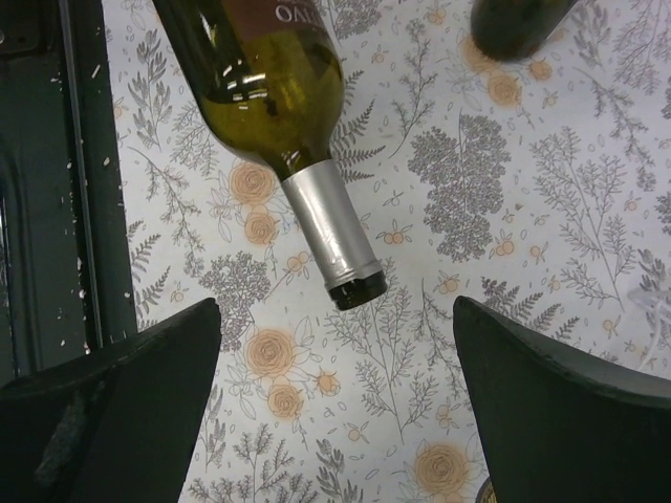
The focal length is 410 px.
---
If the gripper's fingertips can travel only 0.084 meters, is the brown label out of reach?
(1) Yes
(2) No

(1)

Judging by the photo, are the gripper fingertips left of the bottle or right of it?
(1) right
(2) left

(1)

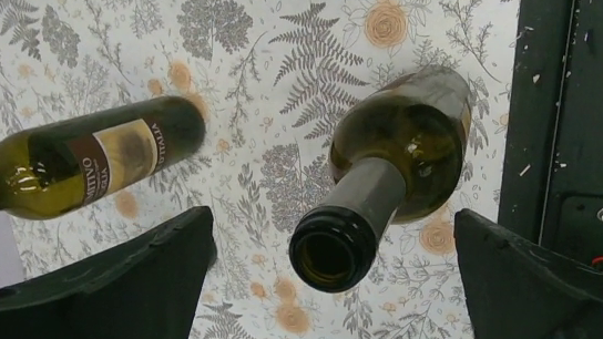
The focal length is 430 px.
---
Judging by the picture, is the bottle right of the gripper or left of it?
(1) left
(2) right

(1)

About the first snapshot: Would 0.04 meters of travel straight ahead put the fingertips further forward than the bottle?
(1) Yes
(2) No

(2)

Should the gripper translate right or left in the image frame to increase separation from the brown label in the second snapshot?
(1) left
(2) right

(2)

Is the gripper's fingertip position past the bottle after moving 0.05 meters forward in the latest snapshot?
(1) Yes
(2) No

(2)

